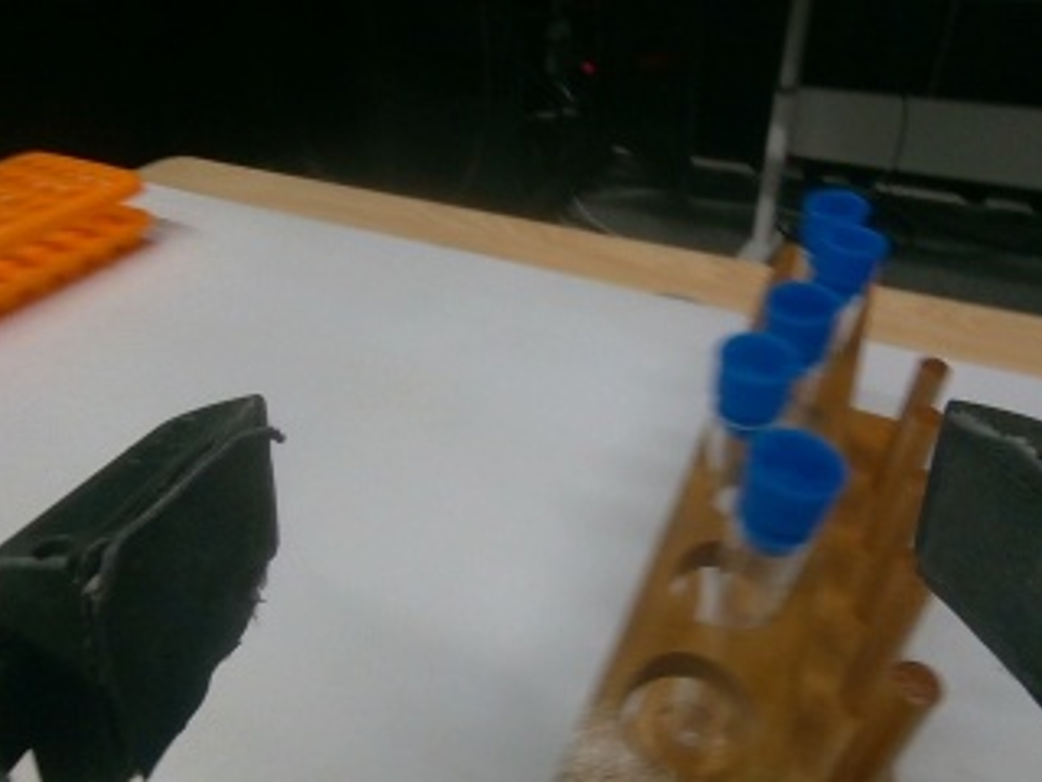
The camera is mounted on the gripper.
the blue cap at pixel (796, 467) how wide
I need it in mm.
roughly 15 millimetres
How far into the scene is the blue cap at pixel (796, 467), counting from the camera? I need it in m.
It's 0.126 metres away.
